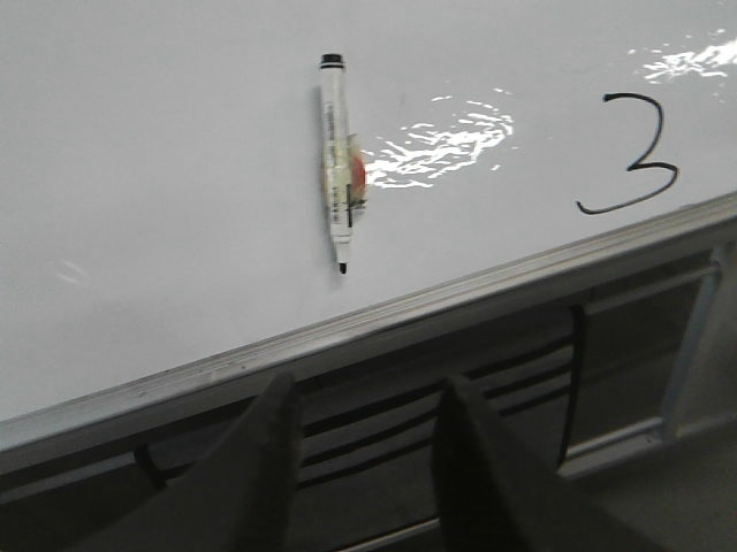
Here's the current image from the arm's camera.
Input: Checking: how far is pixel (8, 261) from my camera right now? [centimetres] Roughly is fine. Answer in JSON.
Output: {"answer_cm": 36}
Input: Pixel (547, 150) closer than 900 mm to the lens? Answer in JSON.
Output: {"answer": true}
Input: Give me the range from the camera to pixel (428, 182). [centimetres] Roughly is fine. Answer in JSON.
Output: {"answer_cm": 38}
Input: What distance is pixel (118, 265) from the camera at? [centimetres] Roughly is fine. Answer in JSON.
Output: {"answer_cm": 37}
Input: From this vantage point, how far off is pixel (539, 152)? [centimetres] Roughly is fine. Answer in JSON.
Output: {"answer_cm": 39}
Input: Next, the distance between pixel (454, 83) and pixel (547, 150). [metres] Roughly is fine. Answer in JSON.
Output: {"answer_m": 0.08}
